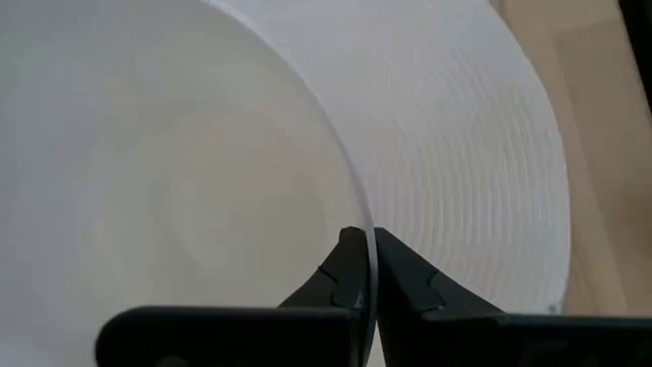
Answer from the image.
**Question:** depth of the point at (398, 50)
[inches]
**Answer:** About 7.9in from the camera.

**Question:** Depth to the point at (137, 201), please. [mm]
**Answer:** Estimated at 147mm.

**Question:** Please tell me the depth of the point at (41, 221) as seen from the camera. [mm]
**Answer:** Somewhere near 139mm.

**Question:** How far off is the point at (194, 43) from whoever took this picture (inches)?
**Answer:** 5.0in from the camera.

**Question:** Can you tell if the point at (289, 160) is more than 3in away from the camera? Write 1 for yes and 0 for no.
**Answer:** 1

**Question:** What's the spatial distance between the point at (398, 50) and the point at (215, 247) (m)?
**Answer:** Somewhere around 0.153m.

